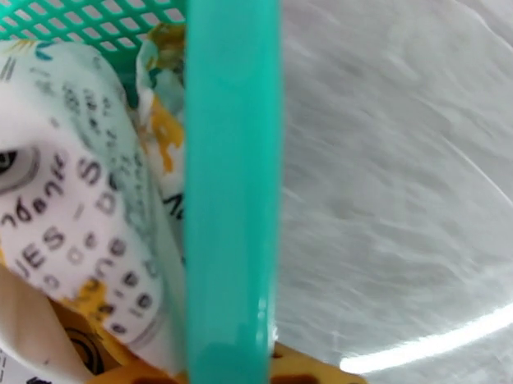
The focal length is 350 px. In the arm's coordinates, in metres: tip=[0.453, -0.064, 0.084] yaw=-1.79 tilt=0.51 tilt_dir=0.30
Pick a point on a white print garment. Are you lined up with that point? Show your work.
White print garment: pixel (30, 182)
Spot straight below the gripper: (273, 270)
Offset right in the image ≈ -0.028 m
Offset up in the image ≈ 0.049 m
Image right, in the arm's axes = (cos(yaw), sin(yaw)) = (cos(-1.79), sin(-1.79)) = (-0.217, -0.976)
Image up, in the arm's axes = (-sin(yaw), cos(yaw)) = (0.976, -0.217)
Move = offset right × image right + offset up × image up = -0.028 × (-0.217, -0.976) + 0.049 × (0.976, -0.217) = (0.054, 0.017) m
Target = tip + move = (0.453, -0.064) + (0.054, 0.017) = (0.507, -0.047) m
Length of the move = √(0.054² + 0.017²) = 0.057 m
Lined up (within 0.02 m)? 0.057 ≥ 0.02, so no
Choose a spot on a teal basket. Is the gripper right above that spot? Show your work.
Teal basket: pixel (230, 125)
Spot straight below the gripper: (273, 270)
Offset right in the image ≈ 0.008 m (measured in the arm's xy plane; from this camera angle, the point appears left of the landing spot)
Offset up in the image ≈ 0.058 m
Image right, in the arm's axes = (cos(yaw), sin(yaw)) = (cos(-1.79), sin(-1.79)) = (-0.217, -0.976)
Image up, in the arm's axes = (-sin(yaw), cos(yaw)) = (0.976, -0.217)
Move = offset right × image right + offset up × image up = 0.008 × (-0.217, -0.976) + 0.058 × (0.976, -0.217) = (0.055, -0.020) m
Target = tip + move = (0.453, -0.064) + (0.055, -0.020) = (0.508, -0.084) m
Length of the move = √(0.055² + (-0.020)²) = 0.059 m
Lined up (within 0.02 m)? 0.059 ≥ 0.02, so no
